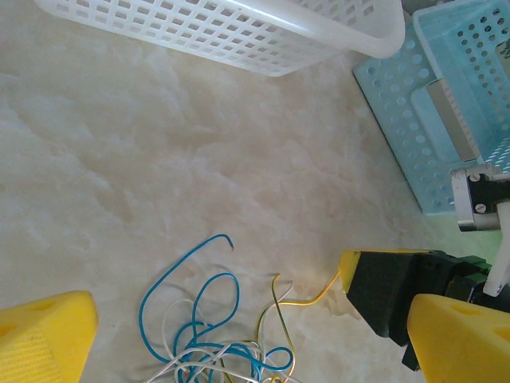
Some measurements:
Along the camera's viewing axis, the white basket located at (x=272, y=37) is 201 mm out.
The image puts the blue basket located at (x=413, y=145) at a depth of 333 mm.
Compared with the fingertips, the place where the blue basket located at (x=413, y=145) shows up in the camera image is higher.
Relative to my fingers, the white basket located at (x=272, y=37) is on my right.
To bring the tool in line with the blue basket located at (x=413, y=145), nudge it right.
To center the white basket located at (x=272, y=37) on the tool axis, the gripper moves 12 mm right and 74 mm up.
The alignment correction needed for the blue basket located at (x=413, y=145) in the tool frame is 172 mm right and 28 mm down.
